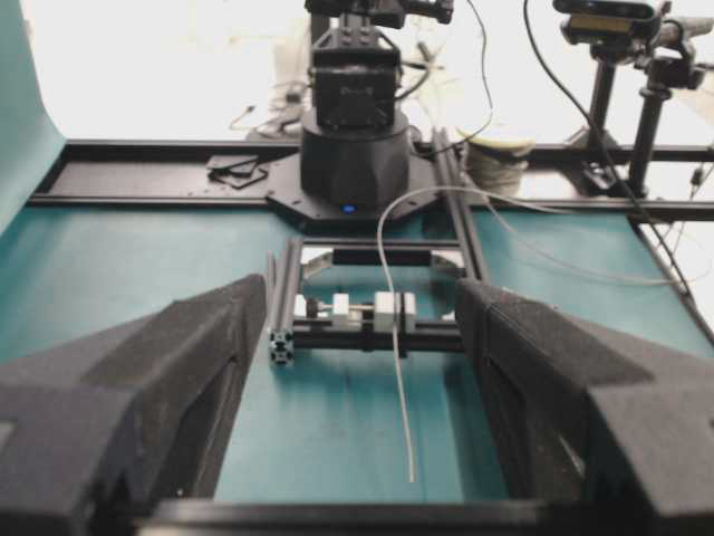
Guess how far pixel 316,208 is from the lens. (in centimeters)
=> 77.6 centimeters.
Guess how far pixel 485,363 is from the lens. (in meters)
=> 0.143 meters.
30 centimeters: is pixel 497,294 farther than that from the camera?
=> No.
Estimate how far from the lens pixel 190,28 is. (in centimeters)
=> 159.5 centimeters.
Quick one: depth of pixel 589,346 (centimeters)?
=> 10.9 centimeters.
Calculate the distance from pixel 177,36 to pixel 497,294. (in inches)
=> 58.1 inches.
